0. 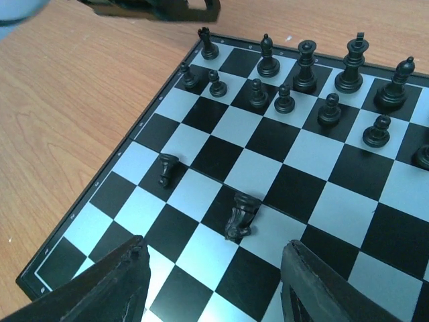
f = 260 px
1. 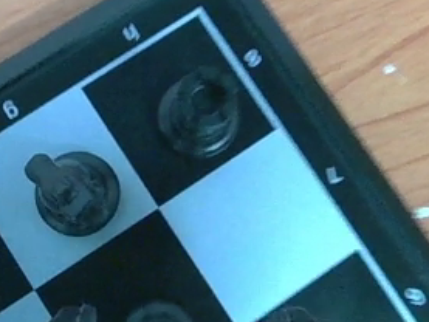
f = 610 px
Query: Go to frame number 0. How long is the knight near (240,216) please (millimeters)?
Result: 31 millimeters.
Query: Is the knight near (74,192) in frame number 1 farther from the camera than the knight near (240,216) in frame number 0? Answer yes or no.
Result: No.
